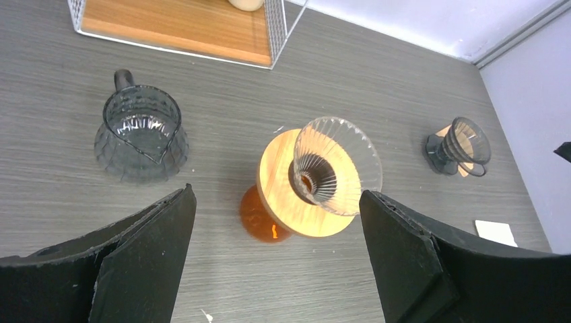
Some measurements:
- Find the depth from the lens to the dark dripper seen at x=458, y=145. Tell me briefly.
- Estimated at 567 mm.
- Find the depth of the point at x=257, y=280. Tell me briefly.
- Estimated at 385 mm.
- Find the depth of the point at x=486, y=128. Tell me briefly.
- Estimated at 764 mm.
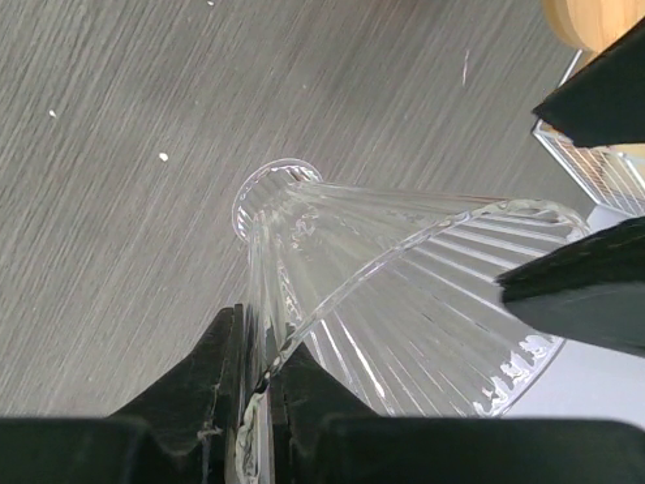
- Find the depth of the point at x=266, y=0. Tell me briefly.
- Estimated at 301 mm.
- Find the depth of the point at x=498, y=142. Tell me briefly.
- Estimated at 494 mm.
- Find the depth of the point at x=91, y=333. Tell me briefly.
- Estimated at 313 mm.
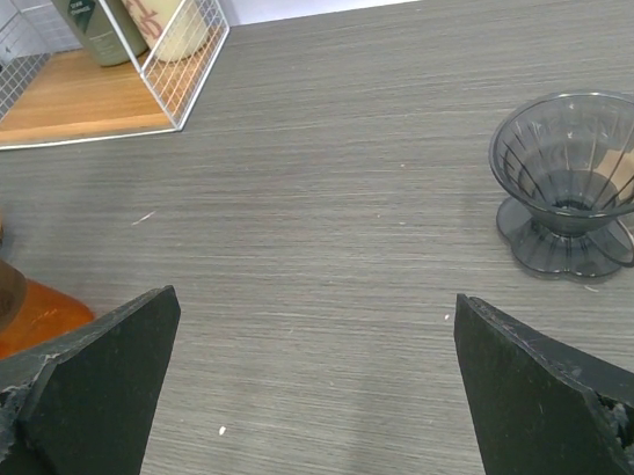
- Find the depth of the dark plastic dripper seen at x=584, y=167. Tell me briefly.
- Estimated at 343 mm.
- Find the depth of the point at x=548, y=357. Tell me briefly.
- Estimated at 94 mm.
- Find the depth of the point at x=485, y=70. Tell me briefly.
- Estimated at 489 mm.
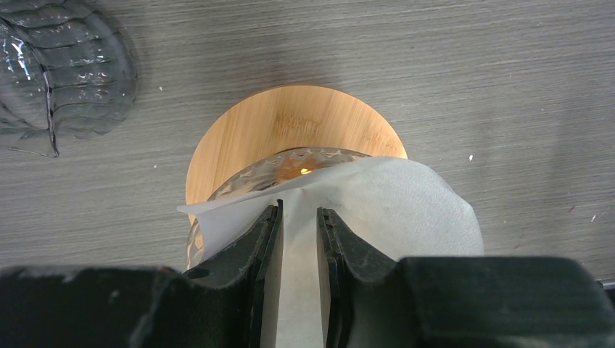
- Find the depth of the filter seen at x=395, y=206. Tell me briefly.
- Estimated at 128 mm.
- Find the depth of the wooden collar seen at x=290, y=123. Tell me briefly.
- Estimated at 151 mm.
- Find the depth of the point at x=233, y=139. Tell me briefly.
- Estimated at 151 mm.
